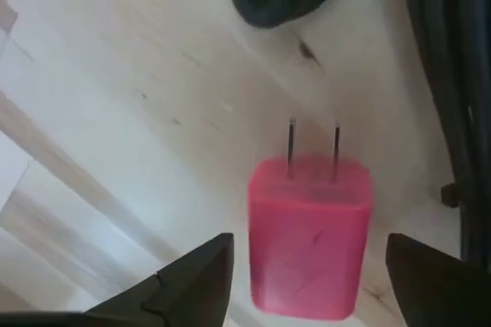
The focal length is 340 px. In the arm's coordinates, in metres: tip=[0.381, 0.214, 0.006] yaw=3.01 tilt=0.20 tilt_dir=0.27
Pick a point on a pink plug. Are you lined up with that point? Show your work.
Pink plug: at (309, 192)
Where the gripper would land: (312, 244)
Error right in the picture ≈ -0.001 m
Error up in the picture ≈ 0.023 m
Picture right, in the arm's axes = (cos(yaw), sin(yaw)) = (cos(3.01), sin(3.01)) = (-0.991, 0.131)
Picture up, in the arm's axes = (-sin(yaw), cos(yaw)) = (-0.131, -0.991)
Move = error right · picture right + error up · picture up = -0.001 · (-0.991, 0.131) + 0.023 · (-0.131, -0.991) = (-0.002, -0.023) m
New position = tip + move = (0.381, 0.214) + (-0.002, -0.023) = (0.379, 0.191) m
Distance to move = √((-0.002)² + (-0.023)²) = 0.023 m
Lined up (within 0.02 m)? 0.023 ≥ 0.02, so no
